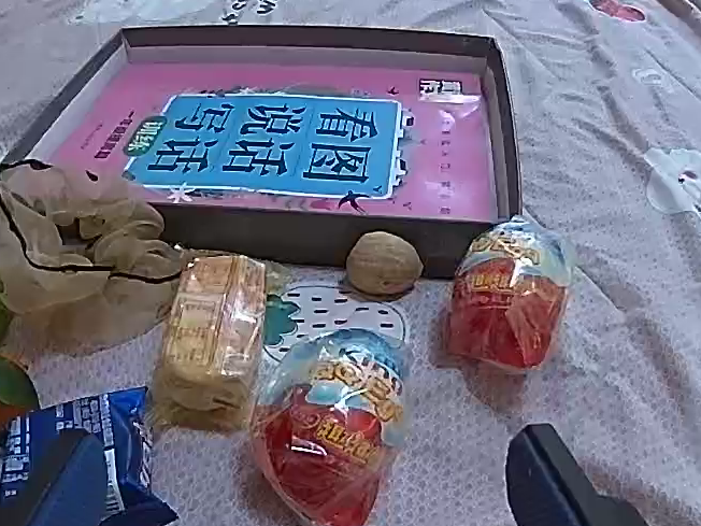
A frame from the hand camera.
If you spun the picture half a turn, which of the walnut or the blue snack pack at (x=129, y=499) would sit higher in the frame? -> the blue snack pack
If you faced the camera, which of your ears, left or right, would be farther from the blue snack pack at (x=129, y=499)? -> left
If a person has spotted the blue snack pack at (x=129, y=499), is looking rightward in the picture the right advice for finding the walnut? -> yes
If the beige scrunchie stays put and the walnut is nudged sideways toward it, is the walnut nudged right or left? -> left
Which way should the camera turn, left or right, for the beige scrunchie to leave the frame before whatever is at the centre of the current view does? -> right
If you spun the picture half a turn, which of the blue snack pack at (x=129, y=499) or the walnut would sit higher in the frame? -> the blue snack pack
